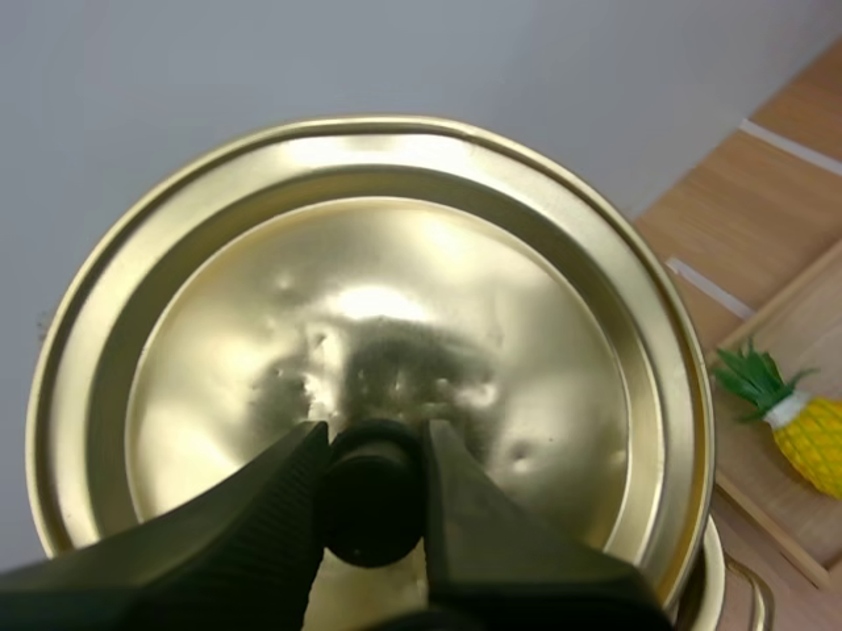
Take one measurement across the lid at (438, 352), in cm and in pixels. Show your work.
Physical size ≈ 16.3 cm
Endpoints: (55, 320), (704, 375)
Size in the image = sqrt((704 - 55)^2 + (375 - 320)^2) = 651 px
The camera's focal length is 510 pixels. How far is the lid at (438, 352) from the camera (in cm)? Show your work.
Distance = focal length * physical size / size in the image = 510 * 16.3 / 651 = 12.8 cm
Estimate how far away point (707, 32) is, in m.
0.394
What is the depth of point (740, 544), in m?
0.379
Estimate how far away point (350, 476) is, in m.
0.110
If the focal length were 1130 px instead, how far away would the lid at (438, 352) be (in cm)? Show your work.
Distance = focal length * physical size / size in the image = 1130 * 16.3 / 651 = 28.3 cm
